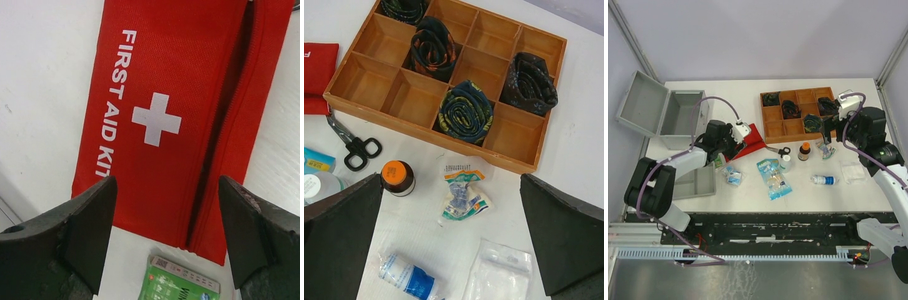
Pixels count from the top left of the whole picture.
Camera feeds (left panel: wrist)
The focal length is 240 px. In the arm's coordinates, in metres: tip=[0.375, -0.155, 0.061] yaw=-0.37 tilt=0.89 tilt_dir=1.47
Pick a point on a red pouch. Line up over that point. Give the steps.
Red pouch: pixel (166, 93)
Where the gripper would land: (174, 177)
Gap right in the picture: about -0.005 m
Gap up in the picture: about 0.057 m
Picture right, in the arm's axes = (cos(yaw), sin(yaw)) = (cos(-0.37), sin(-0.37)) = (0.932, -0.362)
Picture up, in the arm's axes = (-sin(yaw), cos(yaw)) = (0.362, 0.932)
Move = gap right * picture right + gap up * picture up = -0.005 * (0.932, -0.362) + 0.057 * (0.362, 0.932) = (0.016, 0.055) m
Goal = tip + move = (0.375, -0.155) + (0.016, 0.055) = (0.391, -0.100) m
Length of the move = sqrt(0.016^2 + 0.055^2) = 0.057 m
Lined up before the move (within 0.02 m)? 0.057 >= 0.02, so no
